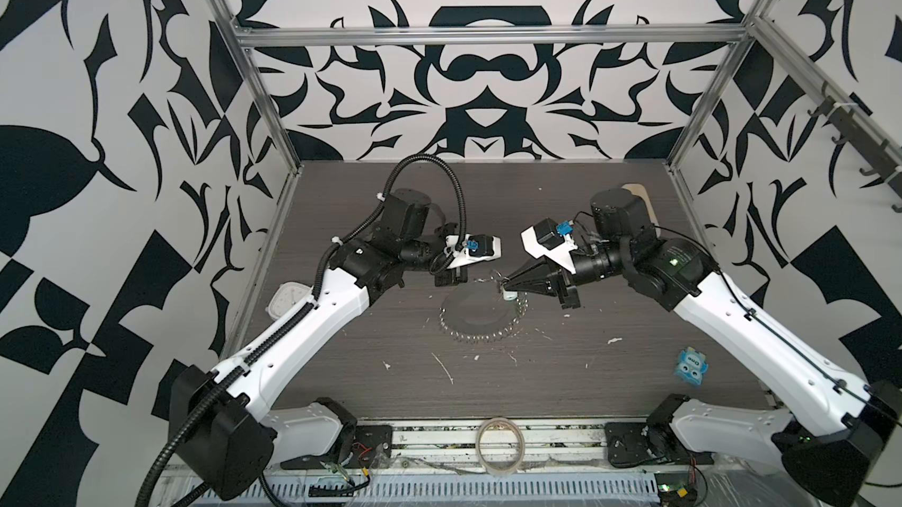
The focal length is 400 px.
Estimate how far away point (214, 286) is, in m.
0.90
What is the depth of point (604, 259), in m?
0.56
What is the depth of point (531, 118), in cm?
116.3
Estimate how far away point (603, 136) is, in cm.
120.9
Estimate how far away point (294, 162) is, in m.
1.24
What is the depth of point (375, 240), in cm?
58.9
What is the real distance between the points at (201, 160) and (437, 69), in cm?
58.2
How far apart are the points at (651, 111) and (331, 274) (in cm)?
99.9
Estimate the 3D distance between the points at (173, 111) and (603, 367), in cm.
100.3
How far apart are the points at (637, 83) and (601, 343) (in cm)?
67.5
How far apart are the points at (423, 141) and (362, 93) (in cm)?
22.6
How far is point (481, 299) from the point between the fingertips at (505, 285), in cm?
5.1
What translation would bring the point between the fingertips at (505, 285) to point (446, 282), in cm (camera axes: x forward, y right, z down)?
3.7, -9.1, 0.4
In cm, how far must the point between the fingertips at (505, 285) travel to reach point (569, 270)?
10.5
